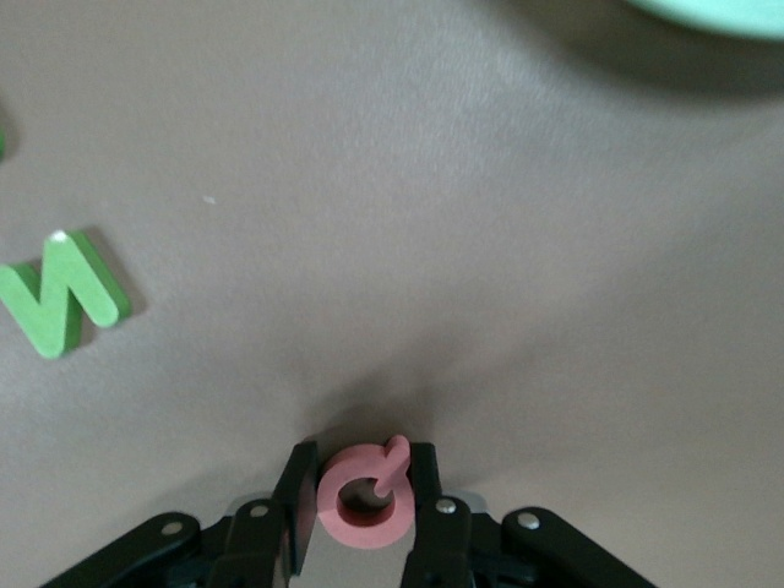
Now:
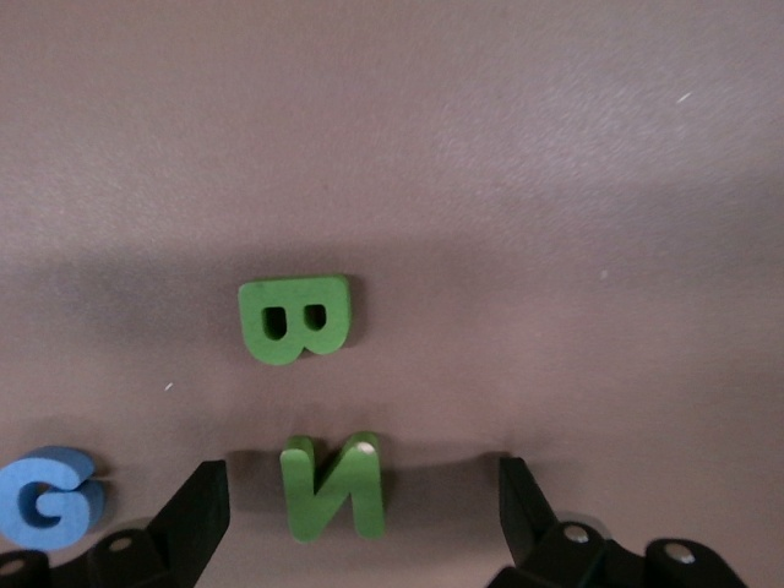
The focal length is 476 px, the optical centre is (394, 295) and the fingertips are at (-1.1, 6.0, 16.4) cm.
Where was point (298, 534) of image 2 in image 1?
[44, 348]
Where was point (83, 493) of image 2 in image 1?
out of view
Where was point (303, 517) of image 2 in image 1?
[40, 329]
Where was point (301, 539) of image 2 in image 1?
[49, 352]
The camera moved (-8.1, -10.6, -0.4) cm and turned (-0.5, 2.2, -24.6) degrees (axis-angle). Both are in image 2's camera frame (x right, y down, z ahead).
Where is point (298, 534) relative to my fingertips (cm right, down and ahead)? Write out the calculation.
In image 1: (44, 348)
Lens distortion: small
Without the rotation = (44, 348) rotated by (0.5, -2.2, 24.6) degrees = (26, 187)
Disparity in y = 187 − 534 = -347 px
Pixels from centre = 187 − 295 = -108 px
Depth = (focal length × move down − pixels from centre × move ahead) ÷ disparity = (476 × (-10.6) − (-108) × (-0.4)) ÷ (-347) = (-5045.6 − 43.2) ÷ (-347) = -5088.8 ÷ (-347) = 14.7 cm
Right of the camera = (x − centre x) × depth ÷ focal length = (298 − 394) × 14.7 ÷ 476 = -3.0 cm
Down from the camera = (y − centre y) × depth ÷ focal length = (534 − 295) × 14.7 ÷ 476 = 7.4 cm
Offset = (right, down, depth) − fingertips = (-3.0, 7.4, 14.7) − (-1.1, 6.0, 16.4) = (-1.9, 1.4, -1.7) cm
If I closed now, would that point be between the fingertips? maybe
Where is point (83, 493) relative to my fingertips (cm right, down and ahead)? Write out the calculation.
In image 1: out of view, so can't triangulate
Depth ≈ 14.7 cm
Right of the camera = (x − centre x) × depth ÷ focal length = (83 − 394) × 14.7 ÷ 476 = -9.6 cm
Down from the camera = (y − centre y) × depth ÷ focal length = (493 − 295) × 14.7 ÷ 476 = 6.1 cm
Offset = (right, down, depth) − fingertips = (-9.6, 6.1, 14.7) − (-1.1, 6.0, 16.4) = (-8.5, 0.1, -1.7) cm
If I closed now, would that point be between the fingertips? no
